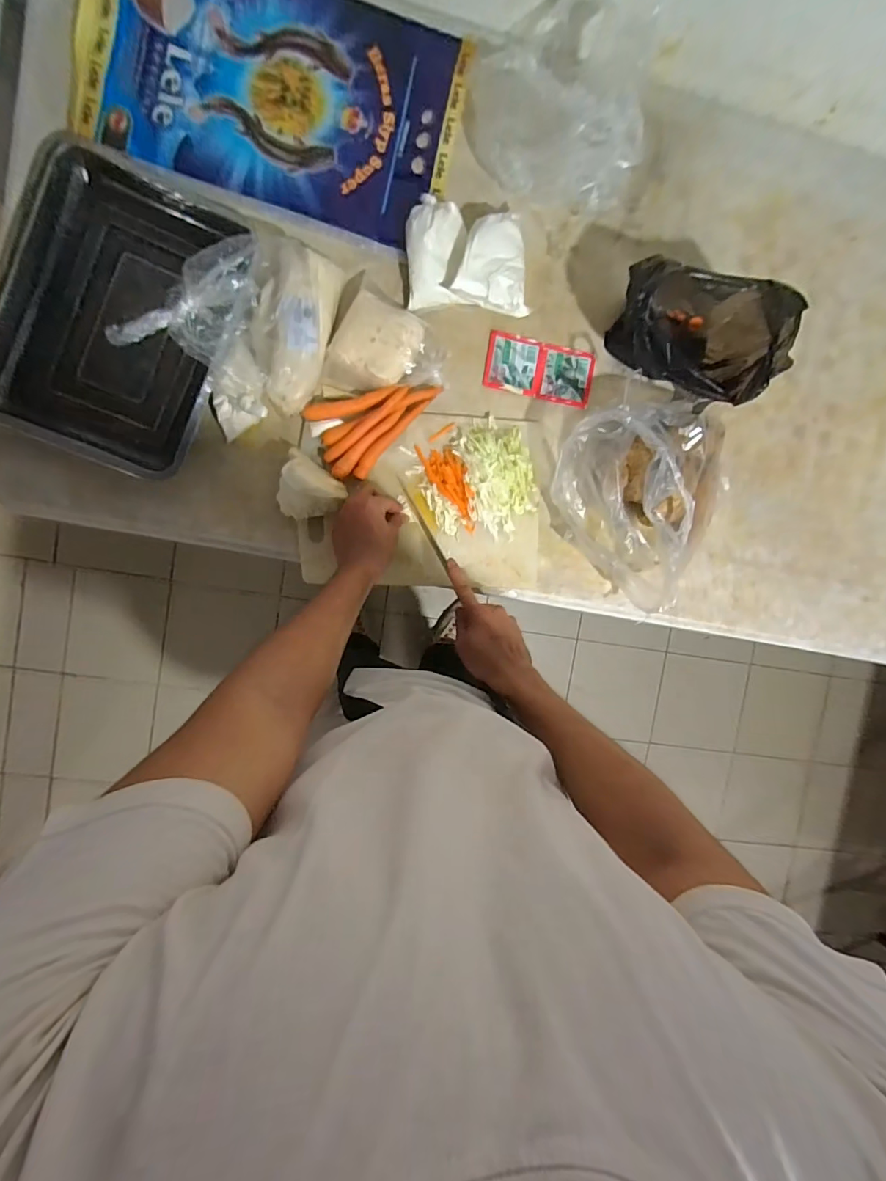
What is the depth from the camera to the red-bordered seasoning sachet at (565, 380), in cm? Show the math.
Opposite edges: (570, 348), (560, 404)
Actual span across the line of sight ≈ 8.5 cm
Apparent span = sqrt((570 - 560)^2 + (404 - 348)^2) = 57 px
Focal length ≈ 480 px
Distance = focal length * actual span / apparent span = 480 * 8.5 / 57 = 71.6 cm
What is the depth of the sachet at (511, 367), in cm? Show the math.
Opposite edges: (517, 336), (508, 392)
Actual span across the line of sight ≈ 8.2 cm
Apparent span = sqrt((517 - 508)^2 + (392 - 336)^2) = 57 px
Distance = focal length * actual span / apparent span = 480 * 8.2 / 57 = 69.1 cm
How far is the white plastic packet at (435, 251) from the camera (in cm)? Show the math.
Opposite edges: (434, 195), (434, 308)
Actual span across the line of sight ≈ 15.1 cm
Apparent span = 308 - 195 = 113 px
Distance = focal length * actual span / apparent span = 480 * 15.1 / 113 = 64.1 cm
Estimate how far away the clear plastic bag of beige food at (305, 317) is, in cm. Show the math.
Opposite edges: (308, 247), (292, 415)
Actual span across the line of sight ≈ 21.7 cm
Apparent span = sqrt((308 - 292)^2 + (415 - 247)^2) = 169 px
Distance = focal length * actual span / apparent span = 480 * 21.7 / 169 = 61.6 cm
